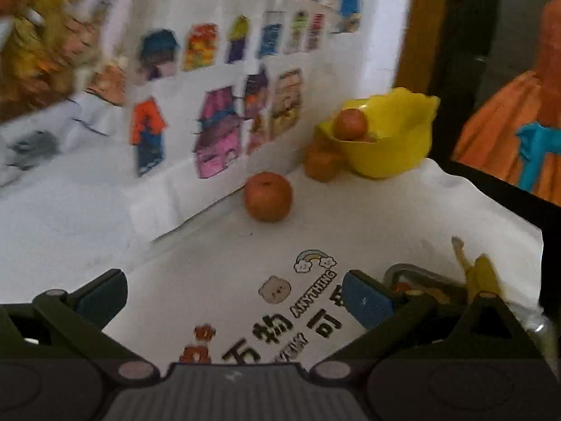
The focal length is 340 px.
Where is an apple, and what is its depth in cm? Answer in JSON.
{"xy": [268, 192], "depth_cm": 44.5}
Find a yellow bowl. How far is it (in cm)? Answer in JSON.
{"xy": [402, 116], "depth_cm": 58.8}
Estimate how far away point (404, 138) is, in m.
0.465
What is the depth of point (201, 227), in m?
0.445
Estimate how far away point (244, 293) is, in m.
0.370
